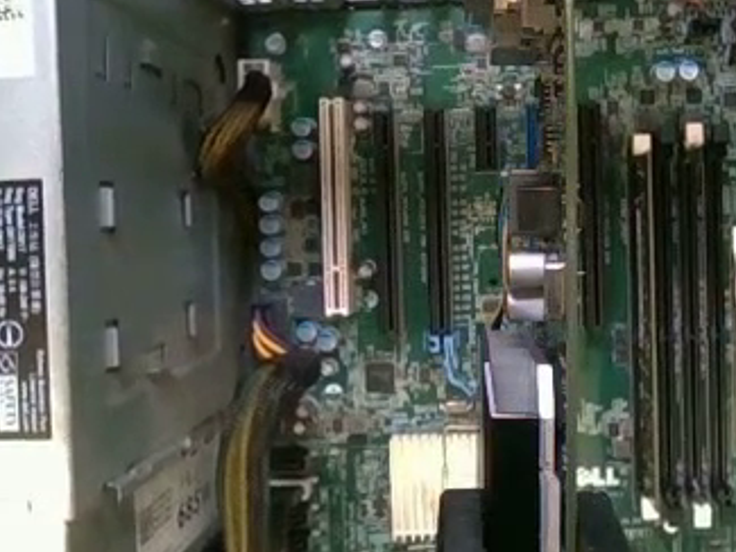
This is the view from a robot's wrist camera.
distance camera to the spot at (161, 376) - 29.2 cm.
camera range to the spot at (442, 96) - 35.6 cm.
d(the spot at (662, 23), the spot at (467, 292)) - 13.2 cm.
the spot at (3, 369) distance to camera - 23.3 cm.
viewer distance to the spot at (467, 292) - 36.0 cm.
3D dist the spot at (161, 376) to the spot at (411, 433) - 11.5 cm.
